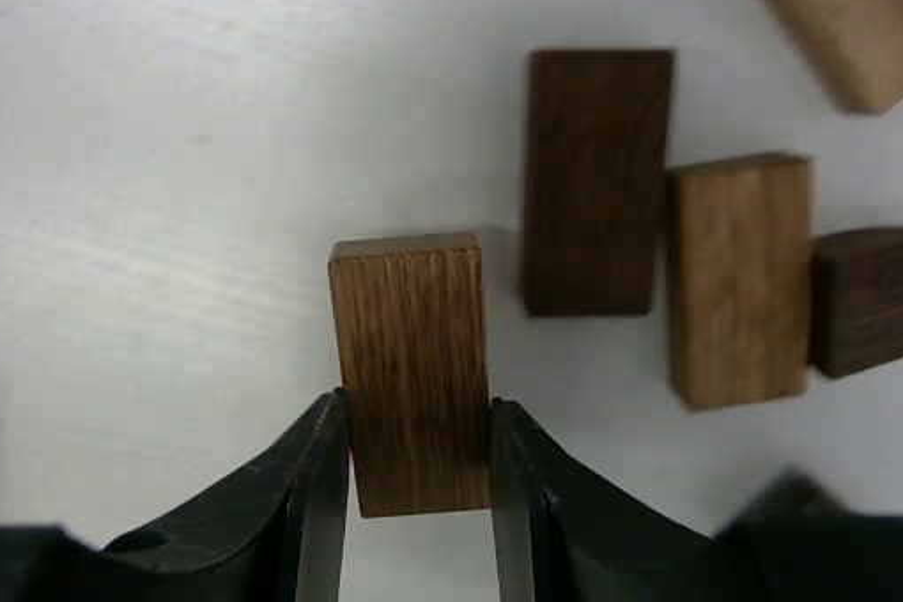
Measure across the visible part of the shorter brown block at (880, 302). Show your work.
Real size ~ 3.2 cm
Edges: (879, 363), (883, 228)
Size in the image = sqrt((883 - 879)**2 + (363 - 228)**2) = 135 px
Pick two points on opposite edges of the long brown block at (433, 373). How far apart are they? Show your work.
Real size ~ 2.9 cm
Edges: (344, 380), (485, 370)
Size in the image = sqrt((485 - 344)**2 + (380 - 370)**2) = 141 px
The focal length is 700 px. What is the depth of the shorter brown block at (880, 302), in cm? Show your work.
Distance from the camera = focal length * real size / size in the image = 700 * 3.2 / 135 = 16.6 cm
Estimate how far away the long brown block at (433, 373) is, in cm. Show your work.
Distance from the camera = focal length * real size / size in the image = 700 * 2.9 / 141 = 14.4 cm
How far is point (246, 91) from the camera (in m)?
0.157
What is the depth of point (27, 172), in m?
0.161
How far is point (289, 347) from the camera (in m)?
0.178
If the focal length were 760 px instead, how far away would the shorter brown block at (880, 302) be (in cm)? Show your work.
Distance from the camera = focal length * real size / size in the image = 760 * 3.2 / 135 = 18.0 cm
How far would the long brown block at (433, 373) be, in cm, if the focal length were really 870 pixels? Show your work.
Distance from the camera = focal length * real size / size in the image = 870 * 2.9 / 141 = 17.9 cm
